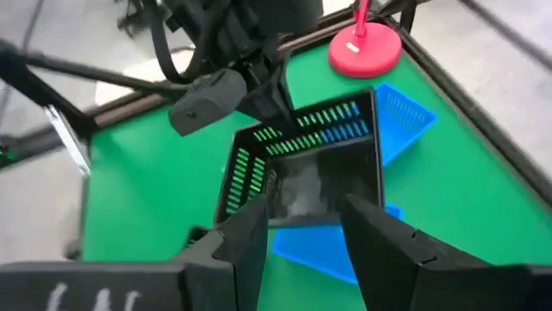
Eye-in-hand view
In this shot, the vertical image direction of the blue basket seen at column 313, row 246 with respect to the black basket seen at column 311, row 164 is down.
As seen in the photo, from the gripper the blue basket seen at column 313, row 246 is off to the right.
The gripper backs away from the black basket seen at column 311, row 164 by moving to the left.
